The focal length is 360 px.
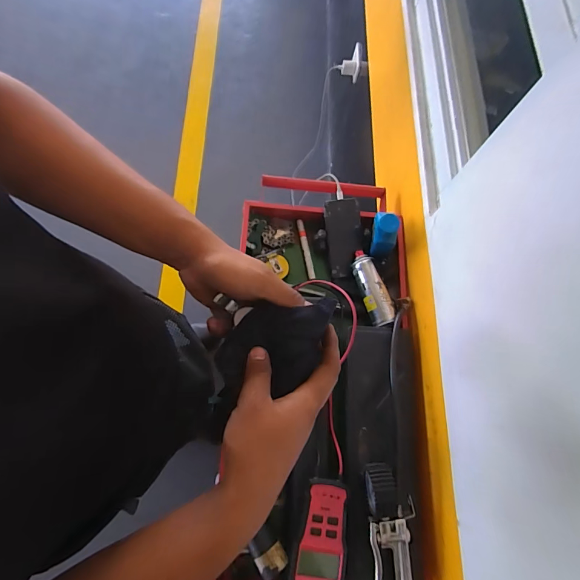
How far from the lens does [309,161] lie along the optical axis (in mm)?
1706

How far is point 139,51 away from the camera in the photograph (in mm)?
1842

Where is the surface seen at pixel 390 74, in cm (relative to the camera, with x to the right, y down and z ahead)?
(36.7, -78.4, 130.4)

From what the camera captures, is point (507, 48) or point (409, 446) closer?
point (409, 446)

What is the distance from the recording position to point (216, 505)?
0.273 meters

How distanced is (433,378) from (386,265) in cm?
24.4

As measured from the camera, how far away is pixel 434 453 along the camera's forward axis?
623 millimetres

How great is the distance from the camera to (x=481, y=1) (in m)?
1.014

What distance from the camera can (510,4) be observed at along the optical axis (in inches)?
38.48

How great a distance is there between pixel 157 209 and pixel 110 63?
2.107m

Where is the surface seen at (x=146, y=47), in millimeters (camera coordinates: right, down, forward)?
(-738, -1245, 1837)

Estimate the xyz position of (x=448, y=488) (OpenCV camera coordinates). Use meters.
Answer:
(0.265, 0.332, 0.599)

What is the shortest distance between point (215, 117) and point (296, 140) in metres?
0.431

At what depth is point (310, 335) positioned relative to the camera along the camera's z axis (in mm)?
341

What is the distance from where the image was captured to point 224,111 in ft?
5.826

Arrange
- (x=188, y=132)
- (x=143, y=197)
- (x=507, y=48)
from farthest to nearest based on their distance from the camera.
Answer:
(x=188, y=132)
(x=507, y=48)
(x=143, y=197)

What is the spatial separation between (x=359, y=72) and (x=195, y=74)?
0.952 m

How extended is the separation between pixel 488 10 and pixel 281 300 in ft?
3.961

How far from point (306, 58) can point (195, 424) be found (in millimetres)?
1900

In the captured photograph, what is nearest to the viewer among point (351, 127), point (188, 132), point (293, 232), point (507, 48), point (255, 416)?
point (255, 416)

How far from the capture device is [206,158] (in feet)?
6.044

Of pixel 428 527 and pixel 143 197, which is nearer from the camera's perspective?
pixel 143 197

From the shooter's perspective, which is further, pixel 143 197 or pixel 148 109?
pixel 148 109
